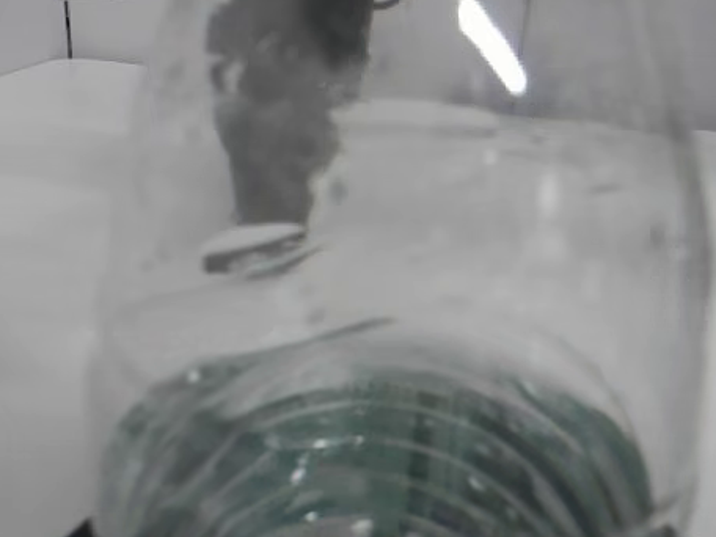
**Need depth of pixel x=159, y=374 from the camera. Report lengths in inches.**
Roughly 10.5 in

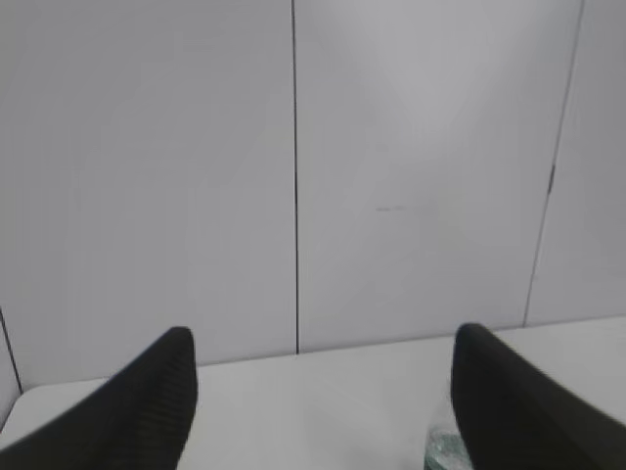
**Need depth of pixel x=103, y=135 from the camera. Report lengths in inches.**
Roughly 22.6 in

